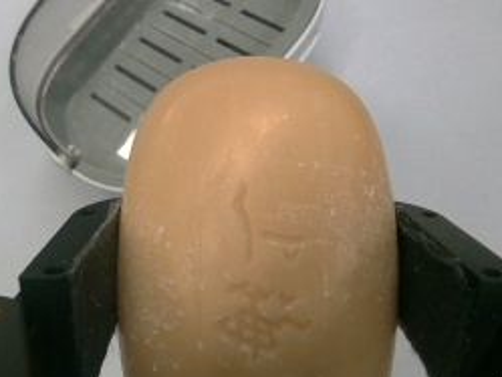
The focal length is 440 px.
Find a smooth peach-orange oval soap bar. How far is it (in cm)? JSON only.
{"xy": [259, 257], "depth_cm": 7.6}
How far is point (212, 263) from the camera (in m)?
0.076
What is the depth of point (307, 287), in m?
0.077
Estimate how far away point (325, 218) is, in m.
0.078
